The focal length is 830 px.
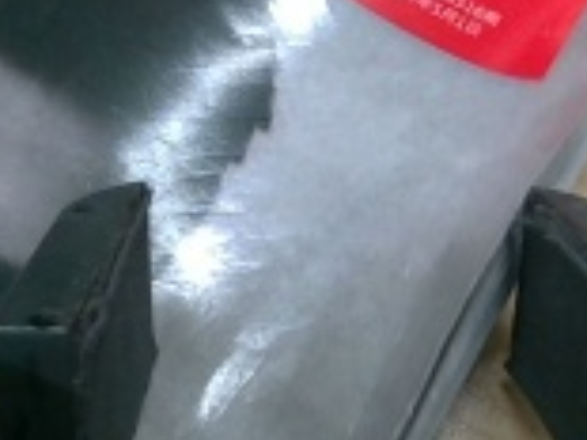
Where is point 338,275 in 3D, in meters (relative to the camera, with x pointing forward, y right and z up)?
(0.097, 0.005, -0.006)

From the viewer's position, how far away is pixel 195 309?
0.096 metres

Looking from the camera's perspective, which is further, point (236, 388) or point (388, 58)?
point (388, 58)

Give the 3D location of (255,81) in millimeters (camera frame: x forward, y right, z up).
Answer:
(114, -5, 19)

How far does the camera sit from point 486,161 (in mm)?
105

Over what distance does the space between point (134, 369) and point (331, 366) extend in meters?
0.023

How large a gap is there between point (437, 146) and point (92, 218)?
4.5 cm

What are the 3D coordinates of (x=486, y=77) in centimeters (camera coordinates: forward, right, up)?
(11.3, 2.6, 2.0)

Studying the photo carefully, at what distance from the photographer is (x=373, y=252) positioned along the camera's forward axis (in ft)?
0.324

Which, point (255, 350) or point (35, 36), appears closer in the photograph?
point (255, 350)

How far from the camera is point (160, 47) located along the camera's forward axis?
11.9 cm

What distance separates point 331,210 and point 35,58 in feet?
0.168

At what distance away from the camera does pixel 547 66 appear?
0.113 metres

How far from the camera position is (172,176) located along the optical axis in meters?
0.105

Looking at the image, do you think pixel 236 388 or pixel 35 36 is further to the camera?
pixel 35 36

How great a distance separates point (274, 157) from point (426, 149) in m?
0.019

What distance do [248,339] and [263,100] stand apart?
0.035 meters

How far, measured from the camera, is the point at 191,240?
100 millimetres

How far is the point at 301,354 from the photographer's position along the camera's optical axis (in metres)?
0.093

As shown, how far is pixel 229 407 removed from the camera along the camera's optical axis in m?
0.090

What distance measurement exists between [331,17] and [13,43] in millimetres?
48
